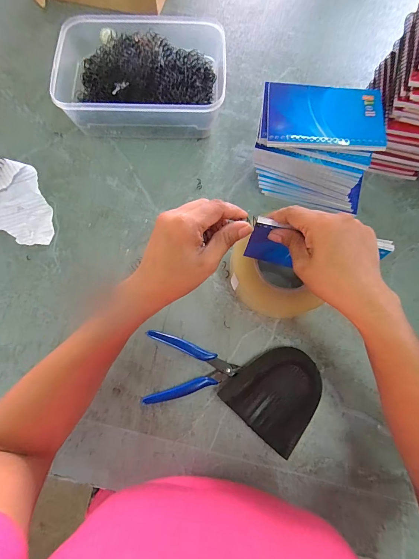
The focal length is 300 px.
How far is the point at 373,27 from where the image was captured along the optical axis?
0.530m

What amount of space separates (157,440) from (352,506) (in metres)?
0.235

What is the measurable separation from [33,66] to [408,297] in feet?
2.266

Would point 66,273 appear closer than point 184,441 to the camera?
No

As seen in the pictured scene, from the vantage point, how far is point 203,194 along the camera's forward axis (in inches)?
17.19

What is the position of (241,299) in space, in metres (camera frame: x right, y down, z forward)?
(0.042, 0.027, 0.392)

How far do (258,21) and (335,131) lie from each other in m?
0.371

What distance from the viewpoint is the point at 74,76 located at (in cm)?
45.0

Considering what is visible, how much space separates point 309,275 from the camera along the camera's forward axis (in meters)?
0.253

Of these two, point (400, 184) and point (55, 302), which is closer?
point (55, 302)

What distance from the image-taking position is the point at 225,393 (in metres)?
0.344

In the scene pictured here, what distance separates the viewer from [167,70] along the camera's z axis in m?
0.431

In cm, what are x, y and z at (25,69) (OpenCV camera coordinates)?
(-31.3, -35.6, 50.6)

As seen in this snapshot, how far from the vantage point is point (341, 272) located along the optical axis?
0.771 ft

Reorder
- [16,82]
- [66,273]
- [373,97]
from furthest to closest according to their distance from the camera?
[16,82]
[66,273]
[373,97]

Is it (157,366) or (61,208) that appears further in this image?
(61,208)

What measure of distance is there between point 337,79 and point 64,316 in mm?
560

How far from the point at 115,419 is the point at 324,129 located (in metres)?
0.419

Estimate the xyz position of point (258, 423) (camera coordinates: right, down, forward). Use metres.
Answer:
(0.056, 0.165, 0.342)

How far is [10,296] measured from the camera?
15.58 inches

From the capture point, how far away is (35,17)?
1.741 ft

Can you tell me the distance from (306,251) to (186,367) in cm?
21.1

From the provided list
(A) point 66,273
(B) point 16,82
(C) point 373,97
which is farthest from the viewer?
(B) point 16,82
